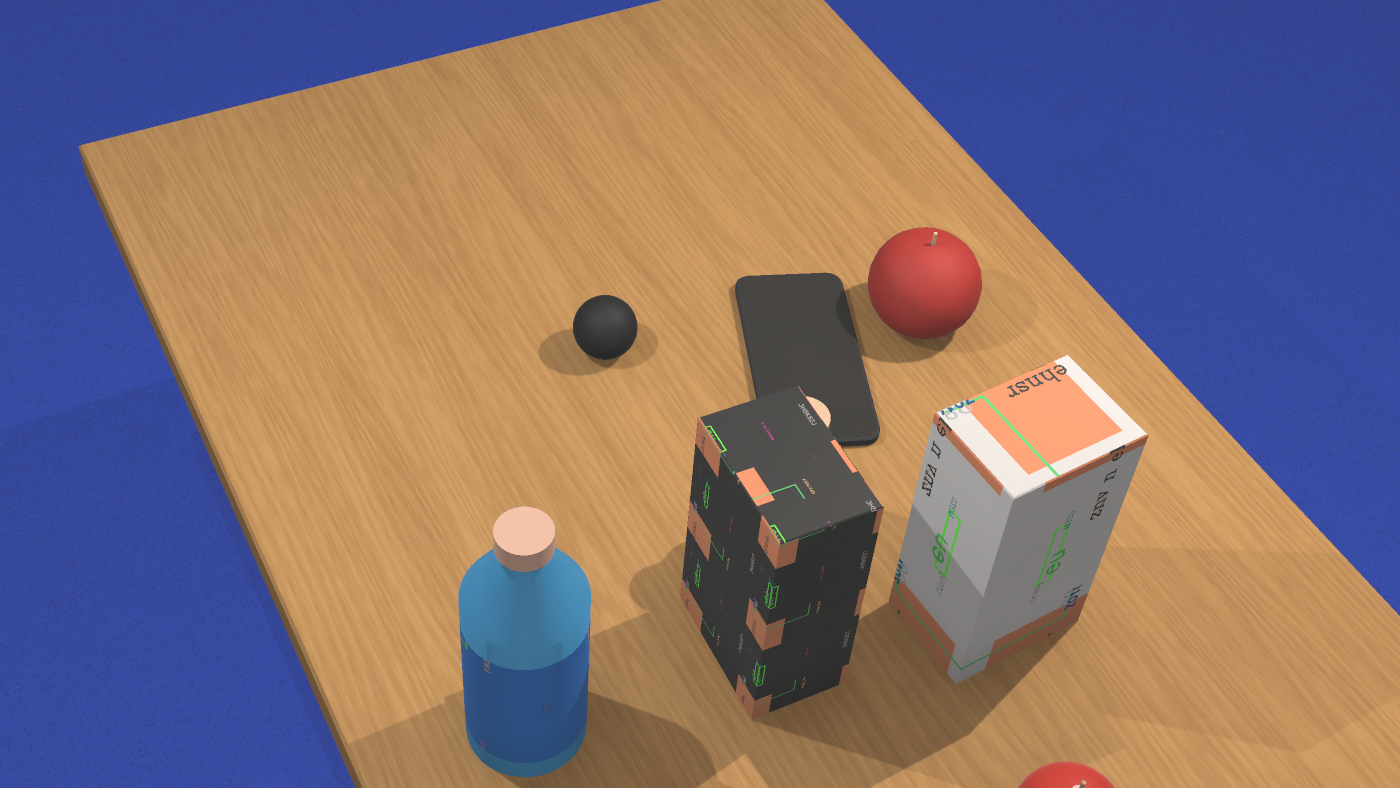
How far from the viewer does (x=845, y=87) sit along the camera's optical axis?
1.391 meters

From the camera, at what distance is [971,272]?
116.6 centimetres

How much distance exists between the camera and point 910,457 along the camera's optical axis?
113.1 cm

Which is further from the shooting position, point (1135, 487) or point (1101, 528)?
point (1135, 487)

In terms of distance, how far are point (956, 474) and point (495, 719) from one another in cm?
27.4

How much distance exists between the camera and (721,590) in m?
0.971

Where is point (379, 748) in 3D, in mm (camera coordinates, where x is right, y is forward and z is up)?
(-175, 962, -194)

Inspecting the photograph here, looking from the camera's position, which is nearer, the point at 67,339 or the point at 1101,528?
the point at 1101,528

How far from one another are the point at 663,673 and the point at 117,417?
1.493 m

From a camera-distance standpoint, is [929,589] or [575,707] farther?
[929,589]

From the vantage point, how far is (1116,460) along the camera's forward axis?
0.927 meters

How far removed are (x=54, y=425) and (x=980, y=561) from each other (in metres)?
1.665

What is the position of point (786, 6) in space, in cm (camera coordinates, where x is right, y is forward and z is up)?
(7.2, 146.0, 32.2)

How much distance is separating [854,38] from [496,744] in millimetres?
729

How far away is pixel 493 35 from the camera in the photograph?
114.64 inches

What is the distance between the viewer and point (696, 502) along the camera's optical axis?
0.967 meters

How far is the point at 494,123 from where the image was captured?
52.44 inches
